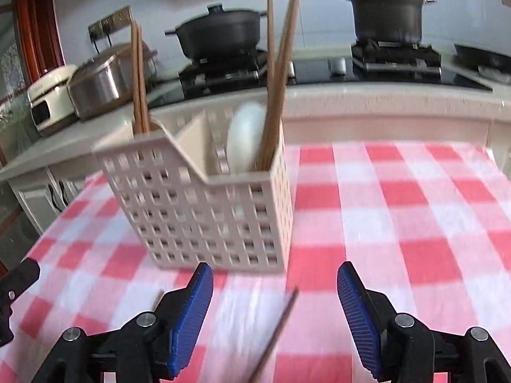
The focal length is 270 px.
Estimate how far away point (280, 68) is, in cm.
18.8
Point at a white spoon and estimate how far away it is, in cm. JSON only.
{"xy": [247, 134], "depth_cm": 21.2}
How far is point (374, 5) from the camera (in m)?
0.472
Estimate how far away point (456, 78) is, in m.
0.464
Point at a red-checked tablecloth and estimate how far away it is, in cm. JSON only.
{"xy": [424, 221], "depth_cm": 26.5}
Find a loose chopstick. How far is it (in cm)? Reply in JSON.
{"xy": [260, 367], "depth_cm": 16.9}
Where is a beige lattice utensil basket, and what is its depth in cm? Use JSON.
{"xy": [204, 212], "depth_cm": 20.1}
